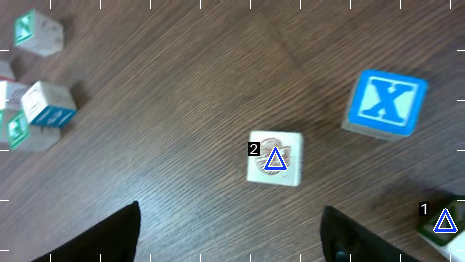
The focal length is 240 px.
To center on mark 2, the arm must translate right.
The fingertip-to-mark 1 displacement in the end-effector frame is 4 inches right, 1 inch down and 1 inch forward.
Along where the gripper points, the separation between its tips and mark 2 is 2 inches.
